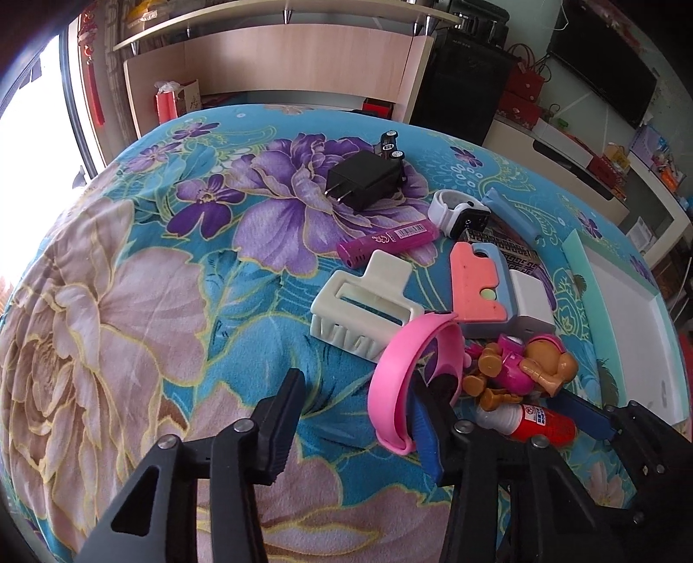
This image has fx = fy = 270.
whats closer to the camera the surface at [316, 95] or the surface at [497, 312]
surface at [497, 312]
What's the distance from my viewpoint to the surface at [480, 256], in millimeters? Number only.
173
Is the gap between the camera and the surface at [265, 276] smaller than 330mm?
Yes
Find which of the surface at [534, 114] and the surface at [413, 352] lies farther from the camera.
surface at [534, 114]
Range to the surface at [204, 100], in millimeters? Number only.
942
Straight-line distance, the surface at [480, 256] to the surface at [497, 312], in millimeters? Number only.
54
